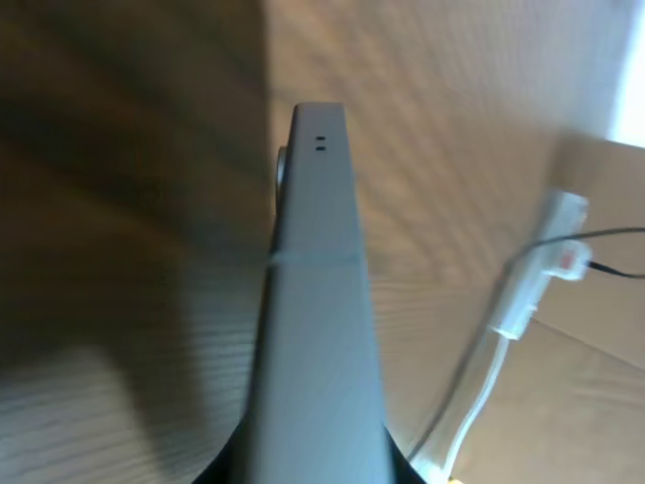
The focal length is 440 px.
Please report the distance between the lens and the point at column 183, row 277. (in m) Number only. 0.093
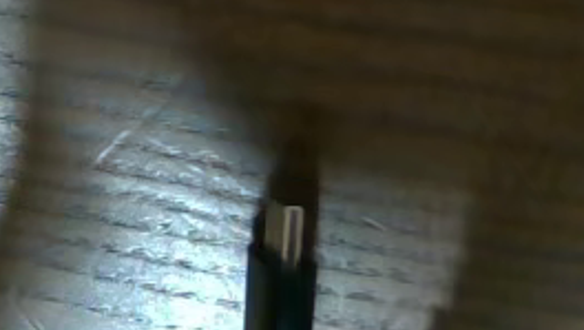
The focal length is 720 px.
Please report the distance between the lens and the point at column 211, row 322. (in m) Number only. 0.098
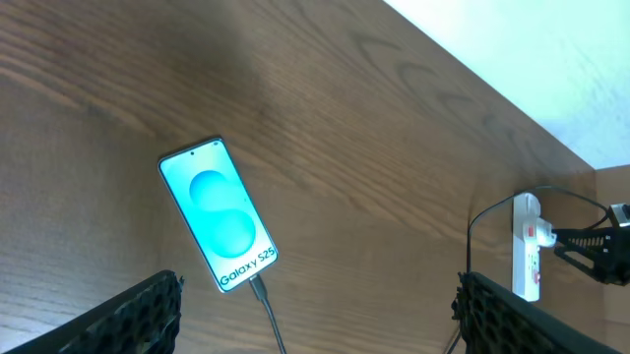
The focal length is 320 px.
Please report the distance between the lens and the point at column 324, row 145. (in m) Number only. 0.417
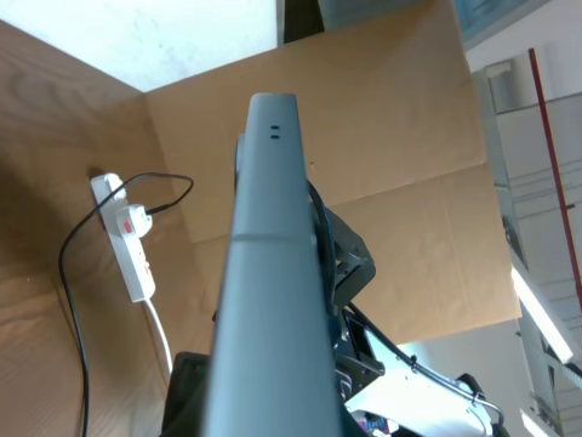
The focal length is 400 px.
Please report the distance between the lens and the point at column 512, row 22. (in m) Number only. 1.729
